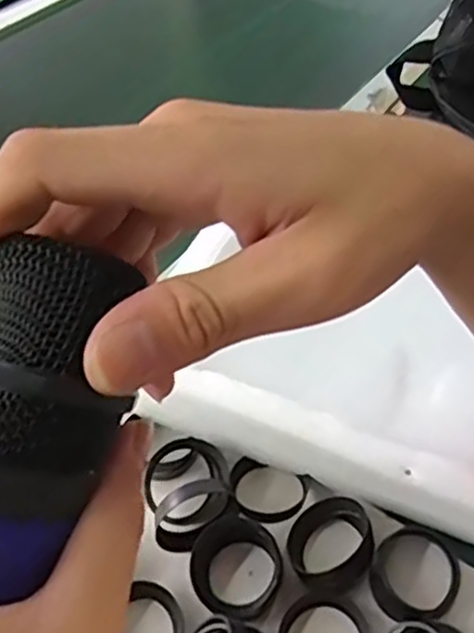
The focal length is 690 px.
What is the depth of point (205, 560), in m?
0.336
